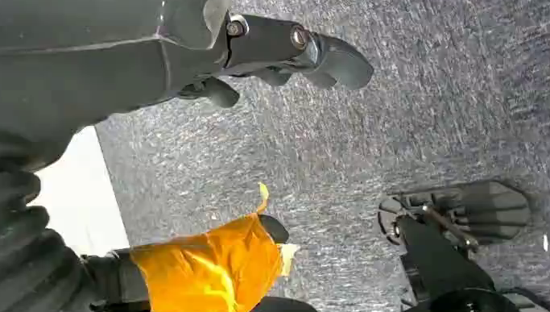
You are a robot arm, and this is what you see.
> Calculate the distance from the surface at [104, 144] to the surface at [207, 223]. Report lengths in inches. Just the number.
24.7
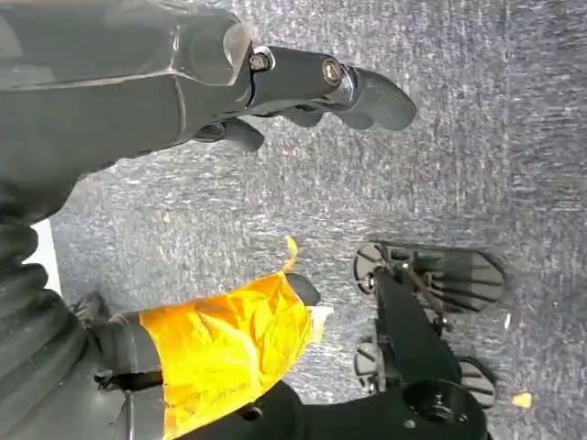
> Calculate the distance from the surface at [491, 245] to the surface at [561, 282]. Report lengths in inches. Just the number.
4.2
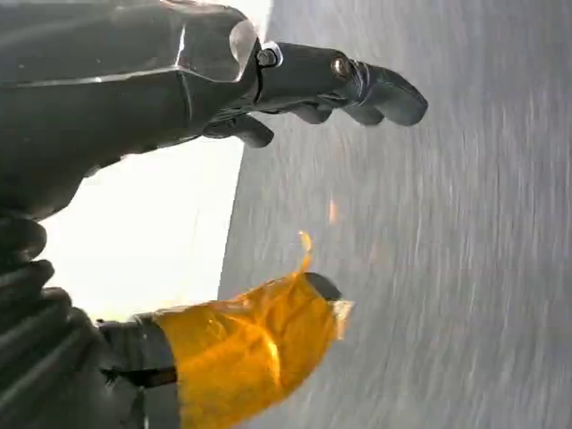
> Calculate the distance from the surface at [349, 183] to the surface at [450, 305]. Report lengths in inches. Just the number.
16.0
